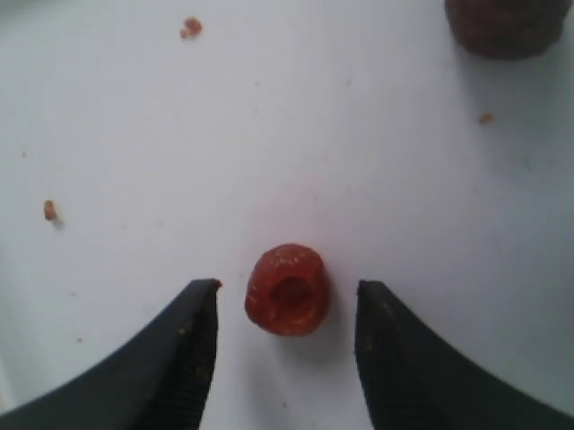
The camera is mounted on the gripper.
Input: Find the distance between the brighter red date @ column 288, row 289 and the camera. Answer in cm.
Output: 12.2
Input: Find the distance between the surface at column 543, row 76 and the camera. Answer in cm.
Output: 10.6
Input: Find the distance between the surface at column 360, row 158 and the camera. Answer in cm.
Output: 12.2
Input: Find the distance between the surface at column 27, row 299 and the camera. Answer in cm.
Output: 16.5
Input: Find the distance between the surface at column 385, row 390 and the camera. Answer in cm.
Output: 9.3
